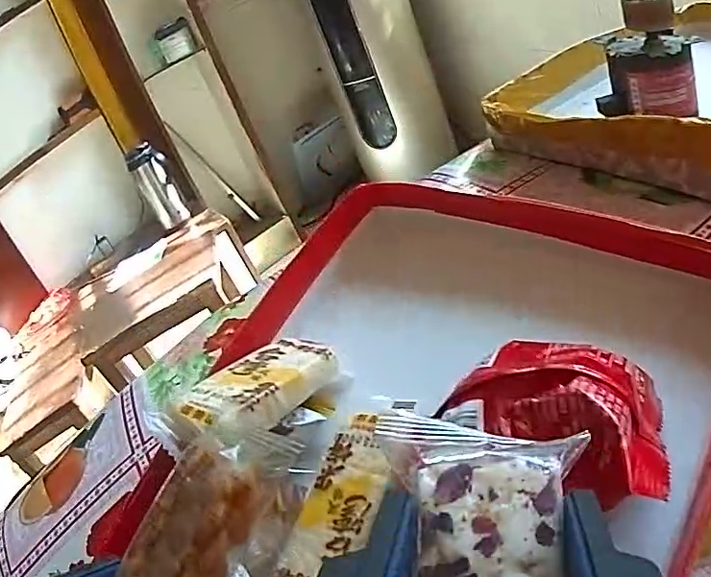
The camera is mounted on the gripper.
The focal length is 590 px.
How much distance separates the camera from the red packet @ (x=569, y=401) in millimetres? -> 158 mm.
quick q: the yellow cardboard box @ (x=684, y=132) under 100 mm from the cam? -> No.
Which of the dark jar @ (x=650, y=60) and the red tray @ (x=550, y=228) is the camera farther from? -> The dark jar.
